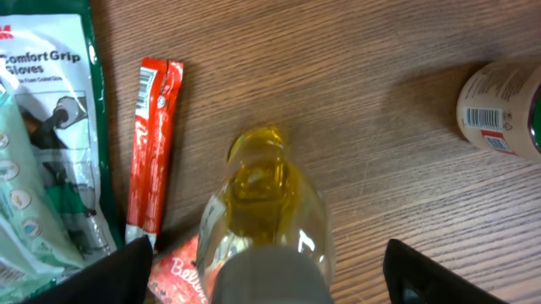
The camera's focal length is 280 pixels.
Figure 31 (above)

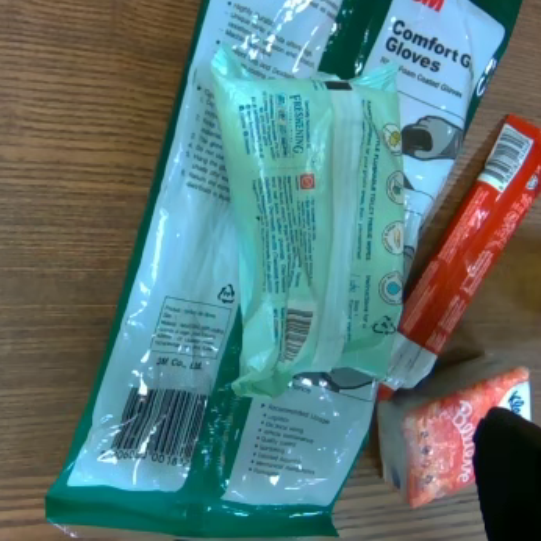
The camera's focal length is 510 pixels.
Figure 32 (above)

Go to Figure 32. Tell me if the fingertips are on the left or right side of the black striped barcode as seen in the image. Right.
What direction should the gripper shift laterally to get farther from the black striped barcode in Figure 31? Left.
